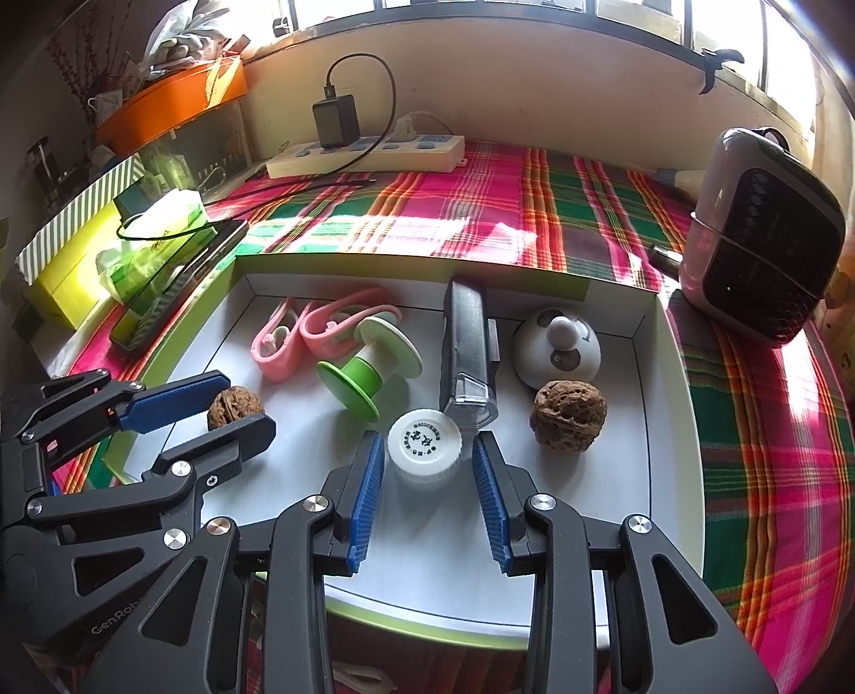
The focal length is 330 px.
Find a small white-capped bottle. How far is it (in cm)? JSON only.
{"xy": [426, 445], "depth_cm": 11.2}
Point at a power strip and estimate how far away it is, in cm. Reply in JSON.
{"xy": [372, 160], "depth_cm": 31.4}
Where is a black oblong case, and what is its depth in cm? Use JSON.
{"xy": [468, 352], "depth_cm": 12.4}
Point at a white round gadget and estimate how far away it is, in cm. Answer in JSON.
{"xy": [558, 347], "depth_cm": 13.1}
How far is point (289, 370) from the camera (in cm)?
15.3
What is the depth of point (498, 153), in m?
0.347
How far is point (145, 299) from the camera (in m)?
0.220
